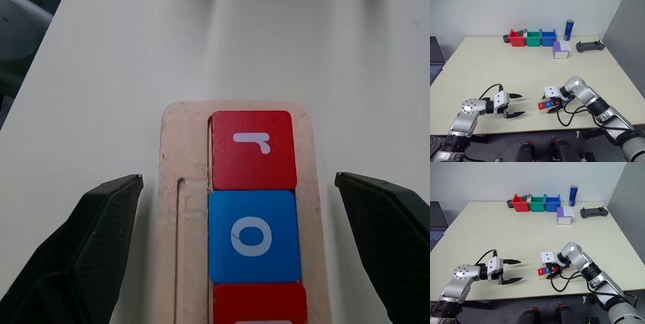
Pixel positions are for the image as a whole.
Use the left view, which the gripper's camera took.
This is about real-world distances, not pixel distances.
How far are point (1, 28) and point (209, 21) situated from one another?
0.825ft

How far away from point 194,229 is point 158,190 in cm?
1.9

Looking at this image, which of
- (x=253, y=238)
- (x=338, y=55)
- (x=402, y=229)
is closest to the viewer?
(x=402, y=229)

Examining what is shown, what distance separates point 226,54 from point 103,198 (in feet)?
0.354

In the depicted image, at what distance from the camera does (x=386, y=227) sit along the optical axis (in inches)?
2.94

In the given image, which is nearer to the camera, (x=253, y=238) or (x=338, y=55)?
(x=253, y=238)

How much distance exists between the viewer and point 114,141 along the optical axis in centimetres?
13.2

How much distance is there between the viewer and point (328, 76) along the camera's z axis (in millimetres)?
150

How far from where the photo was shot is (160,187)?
4.11 inches

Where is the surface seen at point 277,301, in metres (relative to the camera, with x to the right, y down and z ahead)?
(0.019, 0.042, 0.090)

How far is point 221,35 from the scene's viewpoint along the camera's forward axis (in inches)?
6.07

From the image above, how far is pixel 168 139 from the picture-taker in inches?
4.30

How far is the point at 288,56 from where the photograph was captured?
152 millimetres

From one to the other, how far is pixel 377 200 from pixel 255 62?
0.320 feet

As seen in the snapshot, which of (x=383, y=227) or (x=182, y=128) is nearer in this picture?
(x=383, y=227)

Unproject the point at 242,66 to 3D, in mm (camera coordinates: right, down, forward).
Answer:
(14, -49, 150)

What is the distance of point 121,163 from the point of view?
0.420 ft

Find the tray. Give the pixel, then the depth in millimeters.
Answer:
[171,224], 101 millimeters
